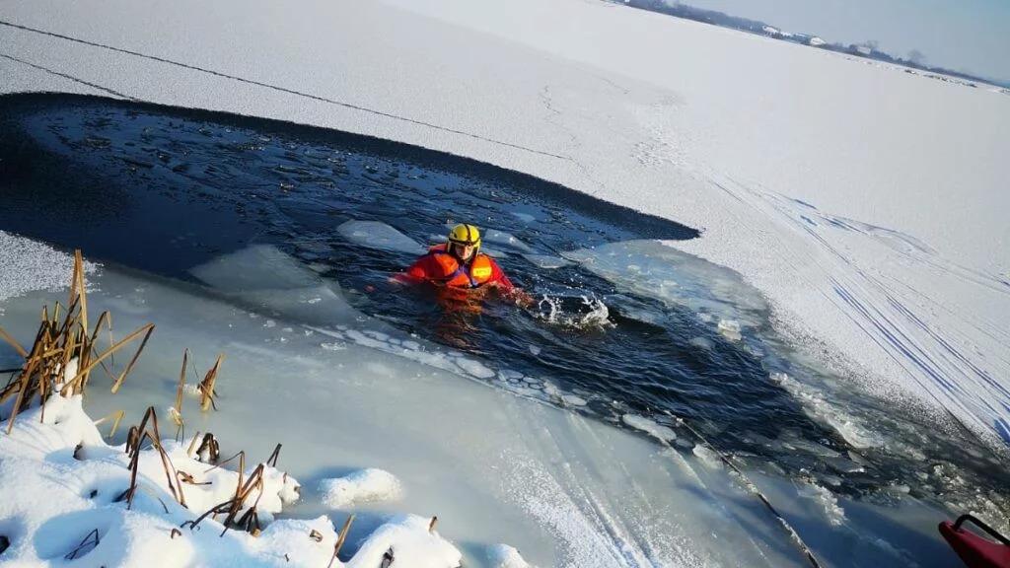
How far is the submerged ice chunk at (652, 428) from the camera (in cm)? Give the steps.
Endpoints: (623, 415), (675, 439)
Actual span: about 32.5 cm
Span in the image = sqrt((675 - 623)^2 + (439 - 415)^2) = 57 px
Focal length: about 660 px
Depth = focal length * actual span / span in the image = 660 * 32.5 / 57 = 376.3 cm
